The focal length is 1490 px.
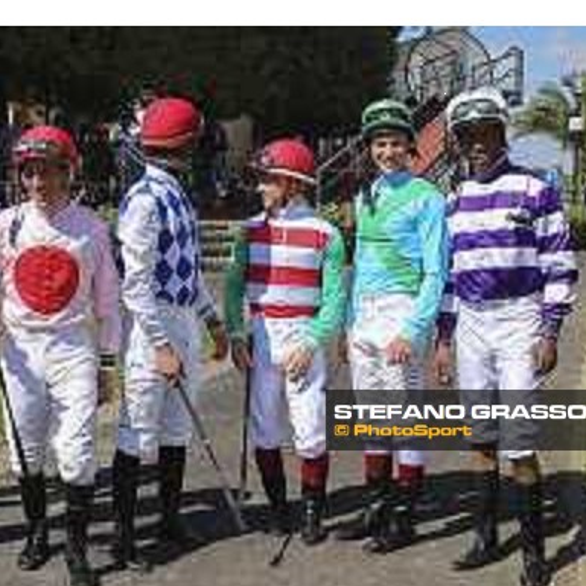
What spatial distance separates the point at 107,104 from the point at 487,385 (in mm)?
1626

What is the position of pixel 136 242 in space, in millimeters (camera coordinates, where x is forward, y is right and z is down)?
(4938, -522, -167)

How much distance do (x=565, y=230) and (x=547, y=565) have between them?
1.14 m

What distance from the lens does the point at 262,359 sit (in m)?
5.35

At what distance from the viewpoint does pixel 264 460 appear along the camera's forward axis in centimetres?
543

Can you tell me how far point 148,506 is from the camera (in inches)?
218

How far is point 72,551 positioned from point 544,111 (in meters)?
2.13

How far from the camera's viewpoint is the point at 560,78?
15.6ft

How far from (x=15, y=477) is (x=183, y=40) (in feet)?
6.10

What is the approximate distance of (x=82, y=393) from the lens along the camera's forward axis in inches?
196

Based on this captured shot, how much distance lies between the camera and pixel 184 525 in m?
5.40

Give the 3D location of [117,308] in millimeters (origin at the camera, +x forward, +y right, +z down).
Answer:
(5039, -595, 52)

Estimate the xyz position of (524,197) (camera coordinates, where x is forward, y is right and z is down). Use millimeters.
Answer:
(4906, 756, -313)

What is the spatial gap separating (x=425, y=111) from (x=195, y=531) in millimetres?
1711

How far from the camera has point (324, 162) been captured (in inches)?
210

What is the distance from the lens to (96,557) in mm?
5097

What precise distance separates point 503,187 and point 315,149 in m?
0.71

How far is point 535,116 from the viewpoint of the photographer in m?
4.90
